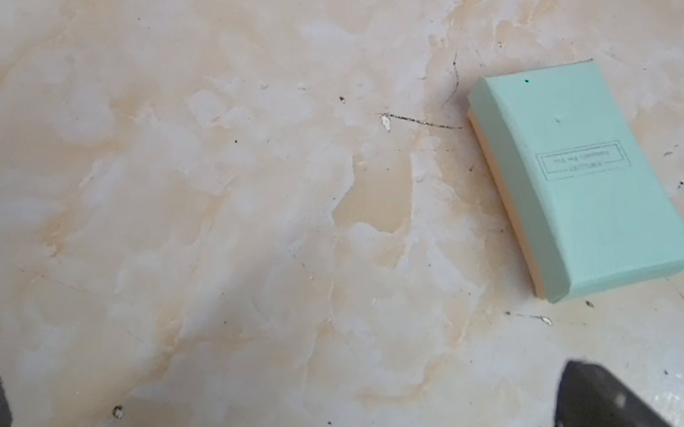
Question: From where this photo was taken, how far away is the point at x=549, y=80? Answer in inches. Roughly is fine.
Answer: It's 9 in away.

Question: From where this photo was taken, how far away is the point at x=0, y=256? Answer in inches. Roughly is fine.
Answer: It's 8 in away.

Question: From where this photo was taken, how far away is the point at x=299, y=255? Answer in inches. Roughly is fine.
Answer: It's 9 in away.

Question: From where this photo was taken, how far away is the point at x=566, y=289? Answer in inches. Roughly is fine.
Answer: It's 8 in away.

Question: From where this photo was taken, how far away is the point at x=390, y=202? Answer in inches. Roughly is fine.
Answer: It's 9 in away.

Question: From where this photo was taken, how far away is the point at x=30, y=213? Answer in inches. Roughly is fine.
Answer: It's 8 in away.

